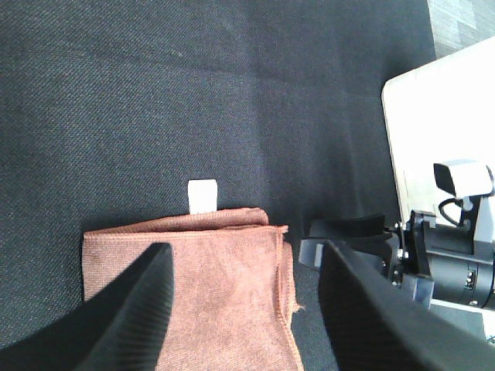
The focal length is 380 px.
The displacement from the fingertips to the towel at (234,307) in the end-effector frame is 0.7 cm left, 14.8 cm down and 15.5 cm forward.
